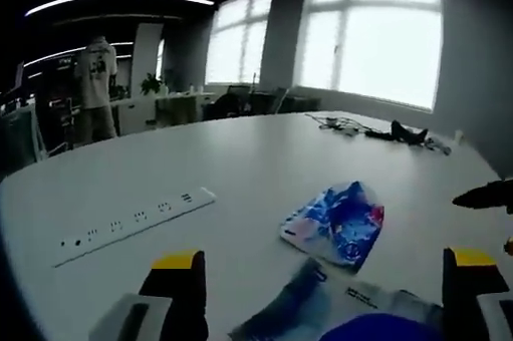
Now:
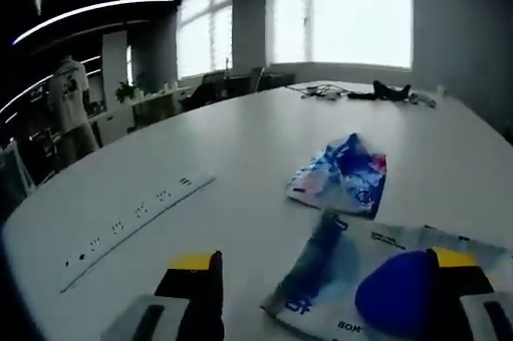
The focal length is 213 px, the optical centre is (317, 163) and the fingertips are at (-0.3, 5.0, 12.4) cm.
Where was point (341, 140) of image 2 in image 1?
[344, 185]
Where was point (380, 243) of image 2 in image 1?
[354, 299]
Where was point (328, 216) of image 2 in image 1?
[309, 266]
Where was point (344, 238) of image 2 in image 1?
[321, 288]
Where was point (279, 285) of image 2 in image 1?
[248, 320]
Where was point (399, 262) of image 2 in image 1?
[367, 320]
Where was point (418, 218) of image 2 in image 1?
[398, 280]
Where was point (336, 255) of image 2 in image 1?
[309, 303]
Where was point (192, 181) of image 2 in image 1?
[193, 198]
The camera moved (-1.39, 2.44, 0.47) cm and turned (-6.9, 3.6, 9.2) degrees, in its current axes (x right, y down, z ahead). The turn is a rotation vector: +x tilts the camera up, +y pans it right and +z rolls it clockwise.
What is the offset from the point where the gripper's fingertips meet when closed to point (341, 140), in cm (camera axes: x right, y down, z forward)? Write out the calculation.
In image 1: (344, 185)
Lens distortion: small
Corrected for the turn = (344, 185) rotated by (6.9, -3.6, -9.2) degrees = (332, 156)
Shift in y = 156 - 140 = 16 px
Pixels from centre = 156 - 163 = -7 px
Depth = (focal length * move down - pixels from centre * move ahead) / shift = (213 * 2.44 - (-7) * 0.47) / 16 = (519.72 - (-3.29)) / 16 = 523.01 / 16 = 32.7 cm
Right of the camera = (x - centre x) * depth / focal length = (341 - 317) * 32.7 / 213 = 3.7 cm
Down from the camera = (y - centre y) * depth / focal length = (140 - 163) * 32.7 / 213 = -3.5 cm
From the fingertips = (right, down, depth) - fingertips = (3.7, -3.5, 32.7) - (-0.3, 5.0, 12.4) = (4.0, -8.5, 20.3) cm
Is that point where the fingertips would close? no
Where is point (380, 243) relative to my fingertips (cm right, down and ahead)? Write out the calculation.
In image 1: (354, 299)
Lens distortion: too large to triangulate
Depth ~ 16.0 cm
Right of the camera ~ 5.2 cm
Down from the camera ~ 6.5 cm
From the fingertips = (right, down, depth) - fingertips = (5.2, 6.5, 16.0) - (-0.3, 5.0, 12.4) = (5.5, 1.5, 3.6) cm
Is that point where the fingertips would close? no
